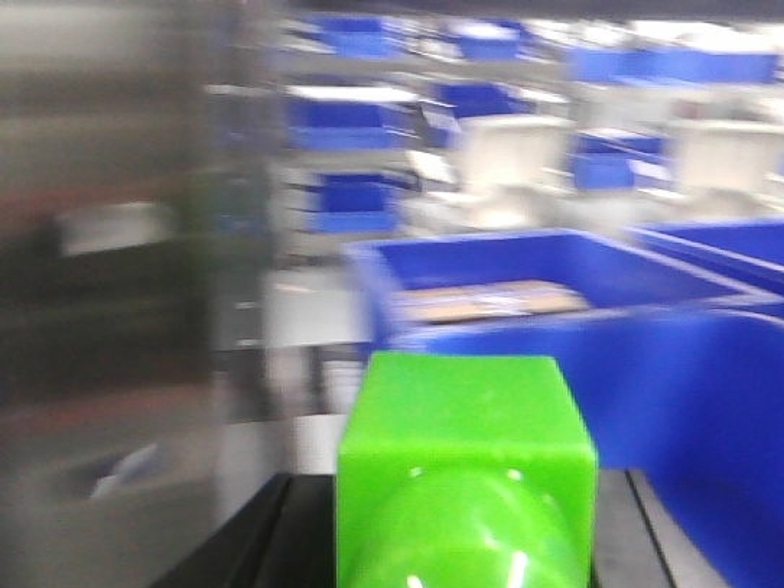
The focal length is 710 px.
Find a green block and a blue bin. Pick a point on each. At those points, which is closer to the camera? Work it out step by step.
Green block: at (462, 411), depth ≈ 9.9 cm
Blue bin: at (780, 432), depth ≈ 58.0 cm
Compare the depths: 9.9 < 58.0
Closer: green block
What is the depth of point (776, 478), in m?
0.584
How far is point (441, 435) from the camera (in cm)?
9.1
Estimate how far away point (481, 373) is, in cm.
11.2
